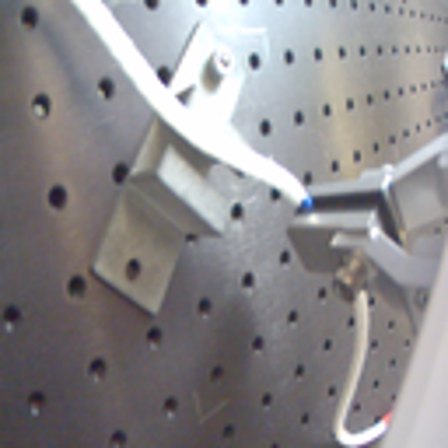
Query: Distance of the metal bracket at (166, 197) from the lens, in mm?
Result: about 122 mm
